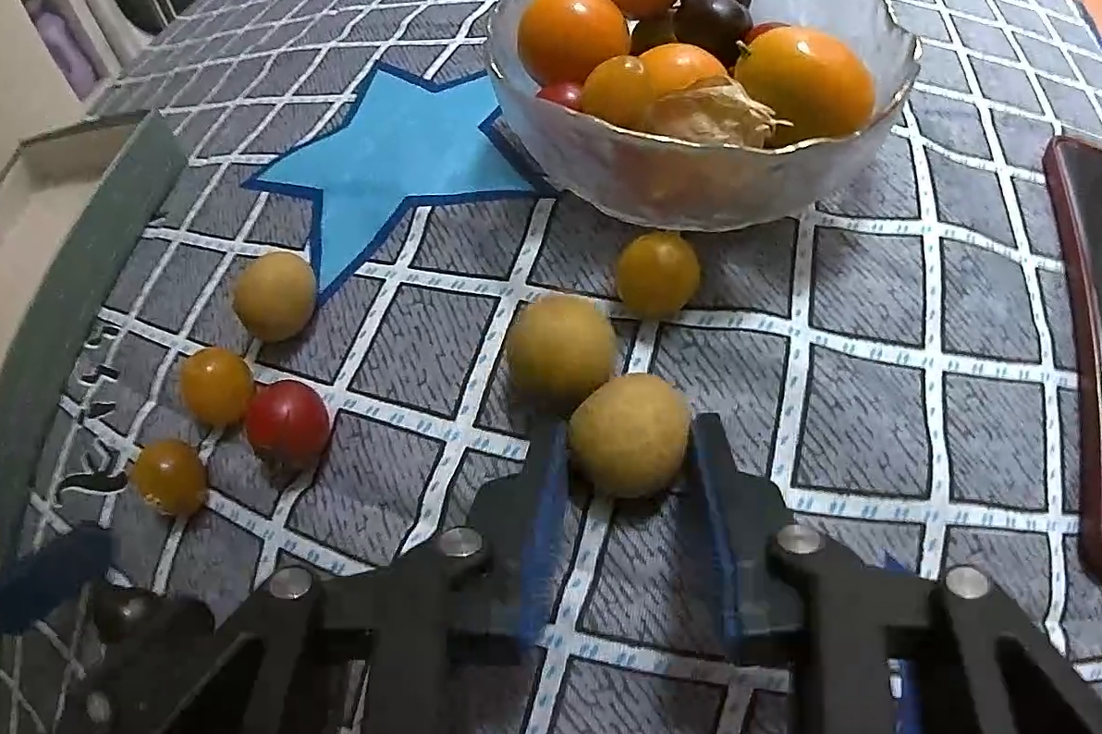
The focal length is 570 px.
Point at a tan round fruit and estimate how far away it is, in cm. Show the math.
Location: (558, 342)
Endpoints: (514, 385), (602, 313)
Size in pixels = sqrt((602 - 514)^2 + (385 - 313)^2) = 114 px
Actual size: about 2.6 cm
Depth = focal length * actual size / size in pixels = 570 * 2.6 / 114 = 13.0 cm
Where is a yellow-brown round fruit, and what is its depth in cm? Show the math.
Location: (630, 429)
Endpoints: (629, 374), (629, 496)
Size in pixels = 496 - 374 = 122 px
Actual size: about 2.5 cm
Depth = focal length * actual size / size in pixels = 570 * 2.5 / 122 = 11.7 cm
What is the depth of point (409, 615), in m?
0.062
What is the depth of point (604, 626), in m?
0.105
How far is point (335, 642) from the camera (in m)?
0.062
